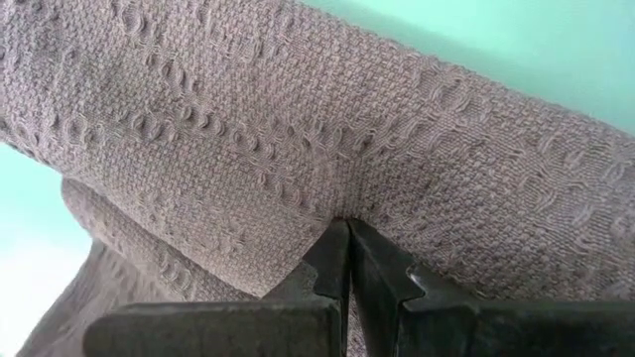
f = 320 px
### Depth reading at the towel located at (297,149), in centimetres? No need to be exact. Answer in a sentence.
From the lens, the towel located at (297,149) is about 11 centimetres away.

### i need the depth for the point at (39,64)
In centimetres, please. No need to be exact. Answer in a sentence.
The point at (39,64) sits 12 centimetres from the camera.

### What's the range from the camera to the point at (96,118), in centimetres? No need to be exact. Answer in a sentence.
From the lens, the point at (96,118) is about 13 centimetres away.

